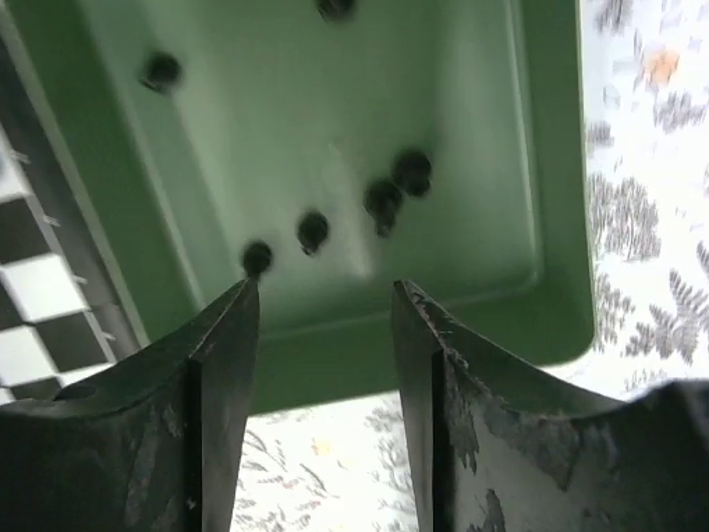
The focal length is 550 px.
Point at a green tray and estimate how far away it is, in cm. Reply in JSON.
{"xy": [291, 109], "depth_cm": 24.4}
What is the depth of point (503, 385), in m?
0.079
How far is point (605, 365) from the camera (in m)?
0.293
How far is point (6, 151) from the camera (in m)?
0.239
